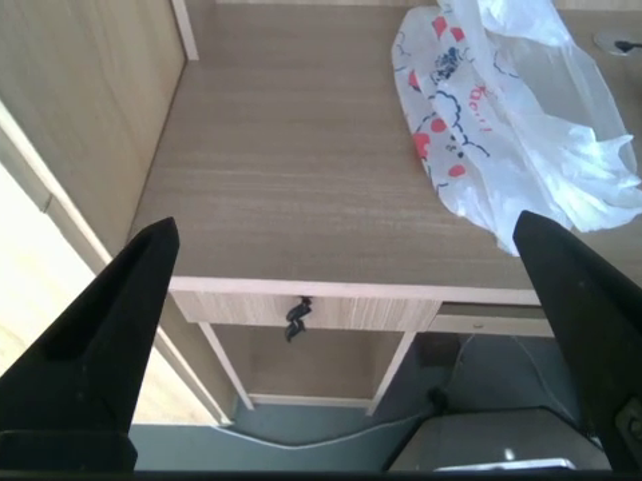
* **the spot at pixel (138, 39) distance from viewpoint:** 44 cm
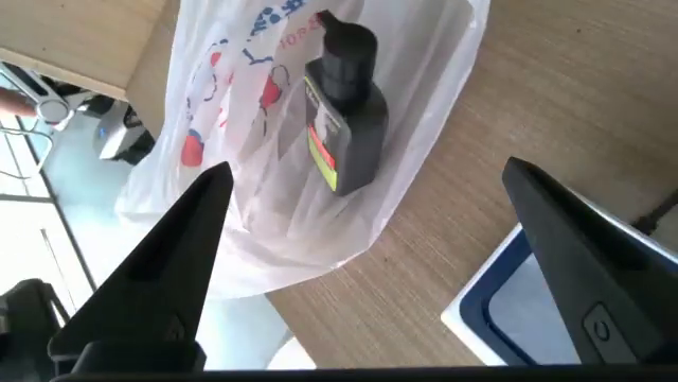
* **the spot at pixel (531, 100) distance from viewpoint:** 24 cm
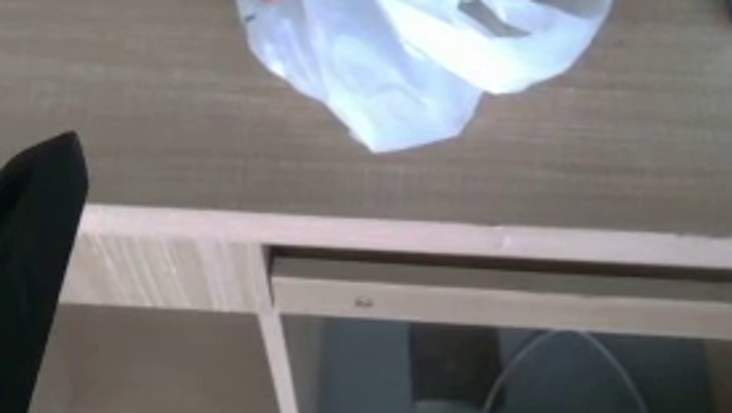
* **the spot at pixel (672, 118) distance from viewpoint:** 46 cm
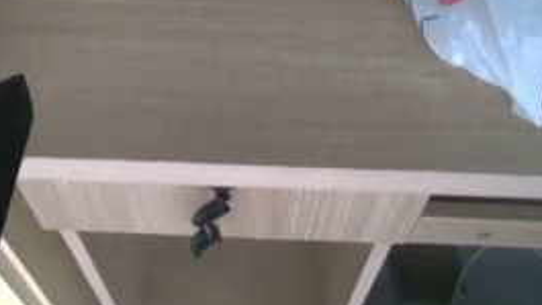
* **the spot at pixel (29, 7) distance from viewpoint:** 46 cm
